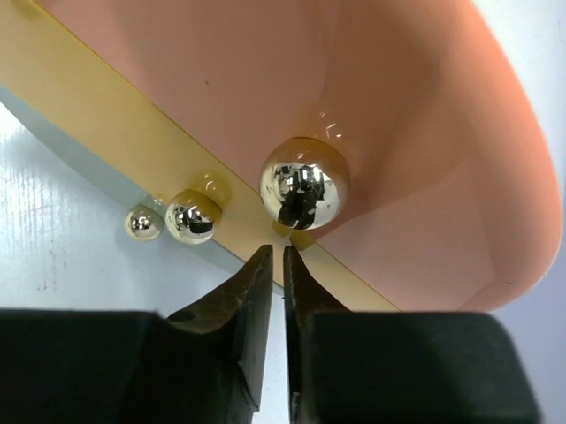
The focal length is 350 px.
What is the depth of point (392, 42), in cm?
8.4
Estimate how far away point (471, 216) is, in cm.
10.9
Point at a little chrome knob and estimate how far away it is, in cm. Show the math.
Position in the image: (305, 180)
Endpoints: (304, 138), (304, 229)
Size in pixels = 229 − 138 = 91 px
Physical size ≈ 3.0 cm
Depth = focal length × physical size / size in pixels = 350 × 3.0 / 91 = 11.5 cm
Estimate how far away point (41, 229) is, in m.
0.22
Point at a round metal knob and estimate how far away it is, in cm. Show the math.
Position in the image: (193, 216)
Endpoints: (168, 206), (214, 229)
Size in pixels = √((214 − 168)² + (229 − 206)²) = 51 px
Physical size ≈ 2.2 cm
Depth = focal length × physical size / size in pixels = 350 × 2.2 / 51 = 15.1 cm
